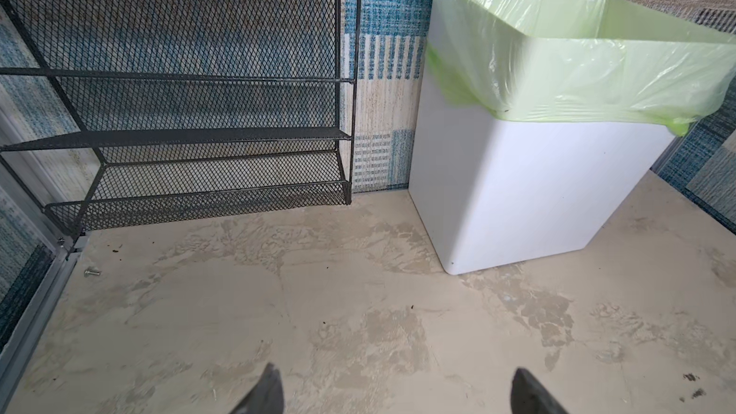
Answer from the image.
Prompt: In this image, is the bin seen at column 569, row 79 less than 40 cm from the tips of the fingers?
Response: Yes

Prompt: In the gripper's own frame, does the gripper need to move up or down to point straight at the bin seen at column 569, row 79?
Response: Up

